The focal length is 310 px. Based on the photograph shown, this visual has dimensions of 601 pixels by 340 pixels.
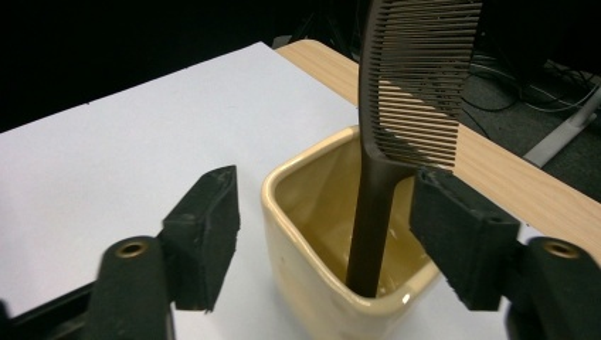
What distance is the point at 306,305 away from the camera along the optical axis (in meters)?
0.160

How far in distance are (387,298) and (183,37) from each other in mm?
956

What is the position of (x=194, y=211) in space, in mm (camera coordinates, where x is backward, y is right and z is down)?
(-71, -24, 10)

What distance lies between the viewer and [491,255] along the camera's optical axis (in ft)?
0.225

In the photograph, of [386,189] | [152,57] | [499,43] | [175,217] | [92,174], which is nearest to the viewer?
[175,217]

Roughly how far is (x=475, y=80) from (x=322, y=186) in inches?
68.63

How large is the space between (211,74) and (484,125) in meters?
1.348

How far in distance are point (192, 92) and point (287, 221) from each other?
0.990 feet

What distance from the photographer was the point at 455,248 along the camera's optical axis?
76mm

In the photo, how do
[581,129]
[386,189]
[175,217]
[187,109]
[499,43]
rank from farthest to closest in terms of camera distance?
[499,43] > [581,129] > [187,109] > [386,189] > [175,217]

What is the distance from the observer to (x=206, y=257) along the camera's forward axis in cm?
6.9

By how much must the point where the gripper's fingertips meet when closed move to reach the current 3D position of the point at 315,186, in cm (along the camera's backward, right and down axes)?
(-6.6, 0.0, 0.3)

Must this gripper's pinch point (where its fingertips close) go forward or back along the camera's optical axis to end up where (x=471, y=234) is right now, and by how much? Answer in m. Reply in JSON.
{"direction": "back", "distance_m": 0.041}

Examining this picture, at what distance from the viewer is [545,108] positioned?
1.424 m

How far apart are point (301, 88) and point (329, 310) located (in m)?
0.301

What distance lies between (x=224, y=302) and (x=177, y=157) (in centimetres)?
15.5

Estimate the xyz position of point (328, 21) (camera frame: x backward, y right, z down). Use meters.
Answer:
(-1.339, 0.123, -0.644)

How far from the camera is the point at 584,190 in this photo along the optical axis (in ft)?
3.675

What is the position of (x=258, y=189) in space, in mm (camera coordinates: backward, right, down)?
(-280, -37, 18)

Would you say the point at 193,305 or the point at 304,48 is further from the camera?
the point at 304,48

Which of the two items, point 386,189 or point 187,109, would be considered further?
point 187,109

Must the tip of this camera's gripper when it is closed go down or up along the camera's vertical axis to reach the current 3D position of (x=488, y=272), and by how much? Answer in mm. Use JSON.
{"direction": "down", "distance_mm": 17}

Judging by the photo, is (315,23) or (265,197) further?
(315,23)

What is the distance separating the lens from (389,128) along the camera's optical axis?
12.8 centimetres

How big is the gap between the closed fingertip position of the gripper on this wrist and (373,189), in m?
0.027

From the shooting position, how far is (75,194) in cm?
27.6

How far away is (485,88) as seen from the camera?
5.075 ft
